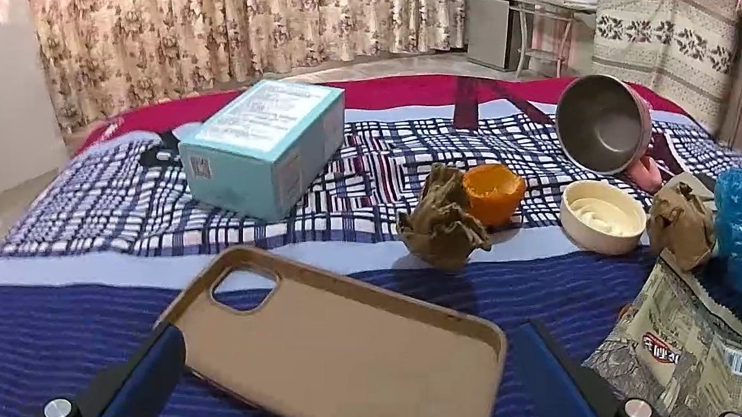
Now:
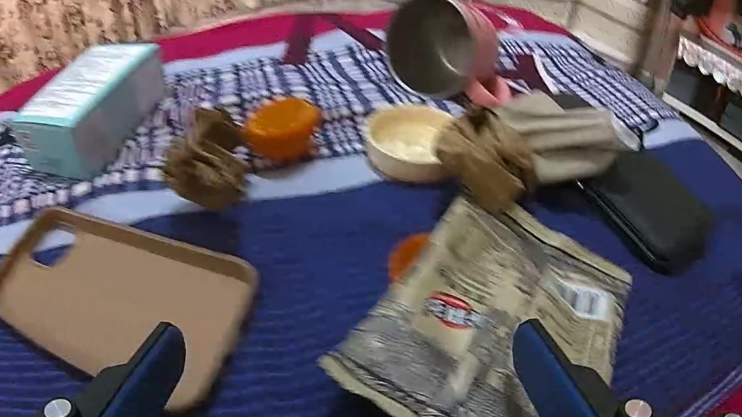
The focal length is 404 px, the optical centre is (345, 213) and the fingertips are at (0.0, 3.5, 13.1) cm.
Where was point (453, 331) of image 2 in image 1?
[661, 364]
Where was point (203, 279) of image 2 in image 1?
[445, 340]
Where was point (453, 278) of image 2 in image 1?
[656, 324]
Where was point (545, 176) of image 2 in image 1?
[715, 251]
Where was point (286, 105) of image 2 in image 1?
[495, 173]
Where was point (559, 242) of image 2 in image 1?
[721, 312]
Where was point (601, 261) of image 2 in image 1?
out of view
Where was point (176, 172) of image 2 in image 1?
[424, 229]
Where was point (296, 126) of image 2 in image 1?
[507, 192]
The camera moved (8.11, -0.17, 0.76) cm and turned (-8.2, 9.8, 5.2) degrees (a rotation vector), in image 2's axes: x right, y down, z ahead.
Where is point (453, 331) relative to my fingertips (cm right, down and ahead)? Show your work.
In image 1: (661, 364)
Lens distortion: too large to triangulate
Depth by eye ≈ 13.0 cm
Right of the camera ≈ 3.7 cm
Down from the camera ≈ 4.0 cm
Offset = (right, down, depth) - fingertips = (3.7, 4.0, 13.0) - (0.0, 3.5, 13.1) = (3.7, 0.5, -0.1) cm
Is that point where the fingertips would close? maybe
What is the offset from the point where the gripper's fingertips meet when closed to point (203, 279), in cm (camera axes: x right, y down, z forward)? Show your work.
In image 1: (445, 340)
Lens distortion: too large to triangulate
Depth by eye ≈ 16.9 cm
Right of the camera ≈ -6.3 cm
Down from the camera ≈ 2.9 cm
Offset = (right, down, depth) - fingertips = (-6.3, 2.9, 16.9) - (0.0, 3.5, 13.1) = (-6.3, -0.6, 3.8) cm
Is that point where the fingertips would close? no
